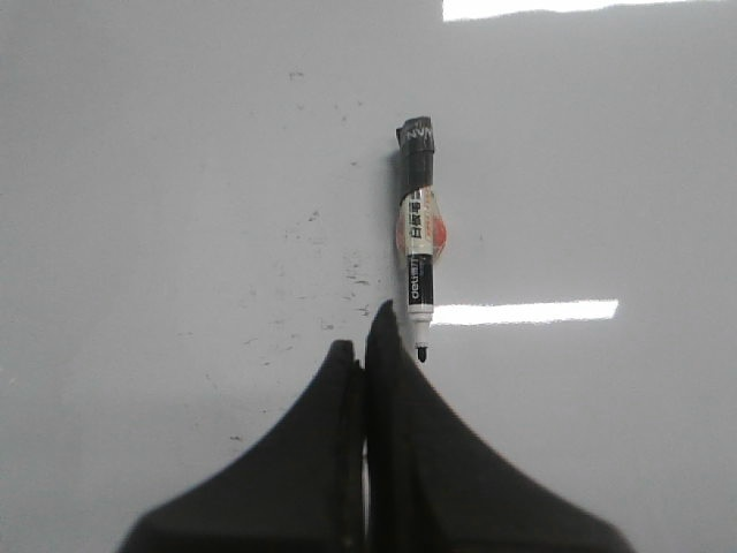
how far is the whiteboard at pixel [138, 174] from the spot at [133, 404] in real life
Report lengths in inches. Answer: 5.5 inches
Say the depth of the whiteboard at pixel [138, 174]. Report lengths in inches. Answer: 13.9 inches
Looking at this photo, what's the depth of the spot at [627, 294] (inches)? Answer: 13.0 inches
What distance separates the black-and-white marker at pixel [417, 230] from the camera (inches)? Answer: 12.4 inches
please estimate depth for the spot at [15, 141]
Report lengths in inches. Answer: 14.1 inches
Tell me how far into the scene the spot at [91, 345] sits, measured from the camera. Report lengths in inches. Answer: 13.2 inches
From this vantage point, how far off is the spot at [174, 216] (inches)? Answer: 13.7 inches
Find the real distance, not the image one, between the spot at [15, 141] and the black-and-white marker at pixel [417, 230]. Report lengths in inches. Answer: 10.3 inches
